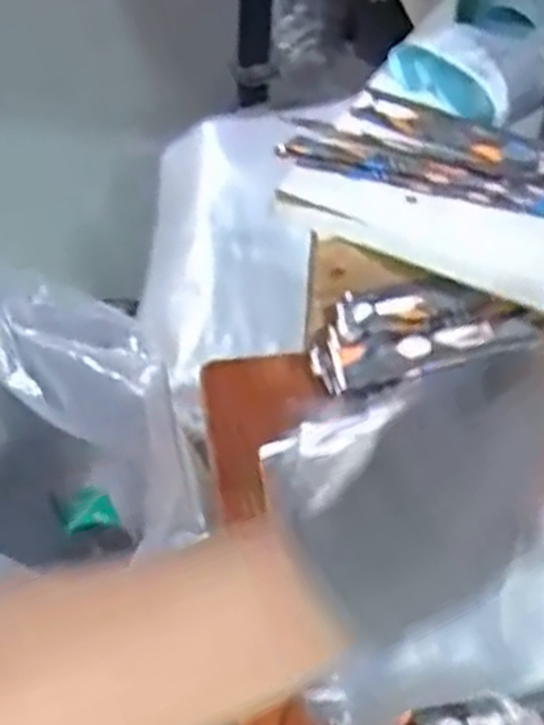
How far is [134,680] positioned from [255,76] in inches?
56.58

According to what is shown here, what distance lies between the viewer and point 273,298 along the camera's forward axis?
103.5 centimetres

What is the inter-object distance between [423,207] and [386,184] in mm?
27

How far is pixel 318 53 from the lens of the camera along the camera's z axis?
1.81 metres

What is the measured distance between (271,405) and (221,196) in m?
0.53

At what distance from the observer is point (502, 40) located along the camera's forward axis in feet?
2.12

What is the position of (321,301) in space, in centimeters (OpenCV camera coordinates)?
(3.3, -4.0, 62.5)

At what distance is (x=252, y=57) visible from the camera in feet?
5.15

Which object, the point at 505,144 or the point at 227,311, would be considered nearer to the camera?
the point at 505,144

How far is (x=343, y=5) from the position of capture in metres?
1.70

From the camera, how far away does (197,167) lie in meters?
1.12

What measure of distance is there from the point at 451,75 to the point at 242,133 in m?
0.50

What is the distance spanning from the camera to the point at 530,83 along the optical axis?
61.2cm

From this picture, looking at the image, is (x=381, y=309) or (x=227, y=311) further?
(x=227, y=311)

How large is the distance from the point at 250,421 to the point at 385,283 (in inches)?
4.93

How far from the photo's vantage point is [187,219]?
1082 mm

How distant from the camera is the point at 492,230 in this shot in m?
0.57

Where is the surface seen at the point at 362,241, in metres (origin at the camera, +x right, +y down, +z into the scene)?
(0.057, -0.076, 0.594)

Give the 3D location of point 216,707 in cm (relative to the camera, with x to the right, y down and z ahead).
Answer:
(-1.8, 11.3, 31.7)

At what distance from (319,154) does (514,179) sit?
0.407 feet
